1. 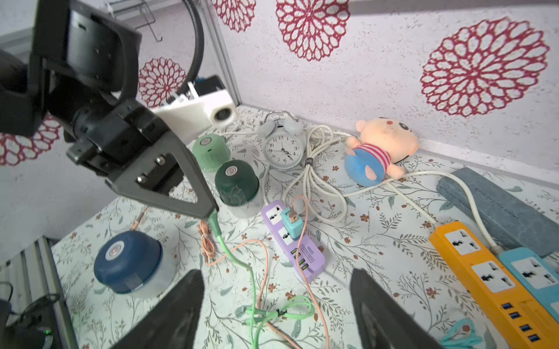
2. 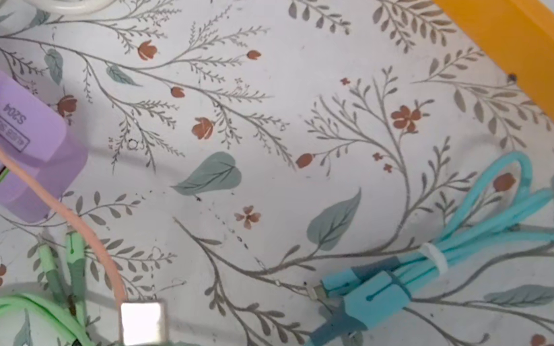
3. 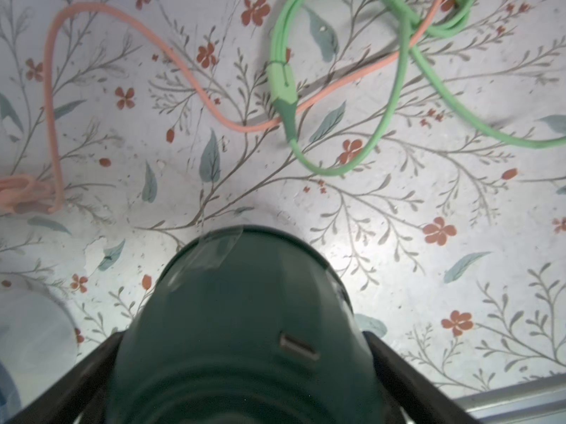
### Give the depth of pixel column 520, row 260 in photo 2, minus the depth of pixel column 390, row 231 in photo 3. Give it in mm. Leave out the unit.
65

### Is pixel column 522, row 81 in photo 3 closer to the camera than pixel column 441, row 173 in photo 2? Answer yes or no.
Yes

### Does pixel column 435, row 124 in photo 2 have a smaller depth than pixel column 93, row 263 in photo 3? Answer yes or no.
No

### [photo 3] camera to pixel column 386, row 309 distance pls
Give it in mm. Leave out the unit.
172

